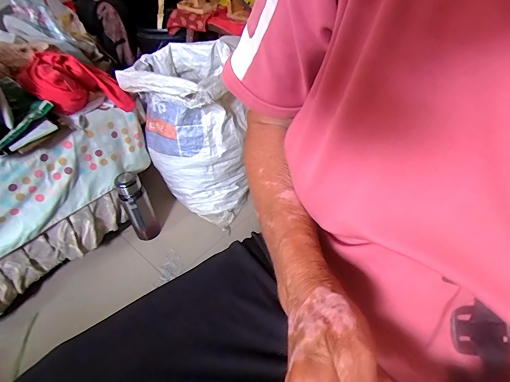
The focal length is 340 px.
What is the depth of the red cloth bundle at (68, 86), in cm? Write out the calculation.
Endpoints: (30, 59), (132, 110)
Physical size: about 27.1 cm
Size in pixels = sqrt((132 - 30)^2 + (110 - 59)^2) = 114 px
Depth = focal length * physical size / size in pixels = 340 * 27.1 / 114 = 80.8 cm
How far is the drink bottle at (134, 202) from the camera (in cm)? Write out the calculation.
Endpoints: (122, 172), (152, 239)
Physical size: about 21.1 cm
Size in pixels = sqrt((152 - 122)^2 + (239 - 172)^2) = 73 px
Depth = focal length * physical size / size in pixels = 340 * 21.1 / 73 = 98.3 cm
